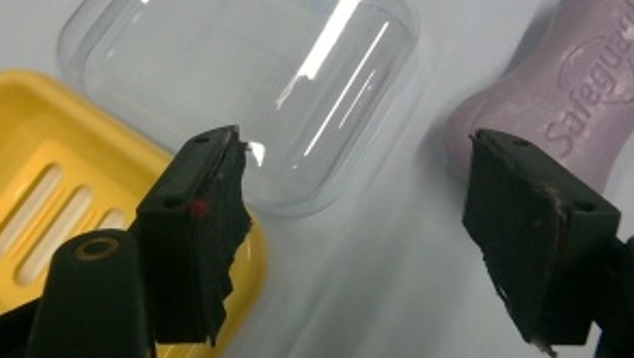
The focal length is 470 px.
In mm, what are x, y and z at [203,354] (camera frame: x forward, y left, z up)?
(138, 33, -51)

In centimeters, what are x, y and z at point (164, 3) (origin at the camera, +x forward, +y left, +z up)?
(20.7, 6.9, 8.0)

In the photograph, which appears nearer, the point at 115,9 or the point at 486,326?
the point at 486,326

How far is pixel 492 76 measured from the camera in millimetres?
176

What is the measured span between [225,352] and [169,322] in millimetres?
97

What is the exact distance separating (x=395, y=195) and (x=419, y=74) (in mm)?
49

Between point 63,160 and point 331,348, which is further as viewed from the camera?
point 63,160

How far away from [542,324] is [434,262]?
8.8 cm

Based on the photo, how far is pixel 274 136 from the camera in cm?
18.3

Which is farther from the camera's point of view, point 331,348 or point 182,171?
point 331,348

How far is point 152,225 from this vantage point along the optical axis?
0.072m

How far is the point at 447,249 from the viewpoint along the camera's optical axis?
16.3 centimetres

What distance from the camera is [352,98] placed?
0.599 feet

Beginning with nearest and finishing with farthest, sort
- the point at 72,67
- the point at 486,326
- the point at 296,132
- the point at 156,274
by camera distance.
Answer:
the point at 156,274, the point at 486,326, the point at 296,132, the point at 72,67

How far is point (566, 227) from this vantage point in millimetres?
71

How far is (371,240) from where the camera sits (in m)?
0.168

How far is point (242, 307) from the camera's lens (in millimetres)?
137

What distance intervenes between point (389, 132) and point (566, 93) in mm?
61

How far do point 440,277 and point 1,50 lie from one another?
21.9 cm

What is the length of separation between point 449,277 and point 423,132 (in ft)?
0.173

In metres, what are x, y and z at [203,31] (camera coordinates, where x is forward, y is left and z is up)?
(0.200, 0.050, 0.065)

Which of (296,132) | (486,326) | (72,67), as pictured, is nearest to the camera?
(486,326)

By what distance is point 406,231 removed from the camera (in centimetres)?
16.7
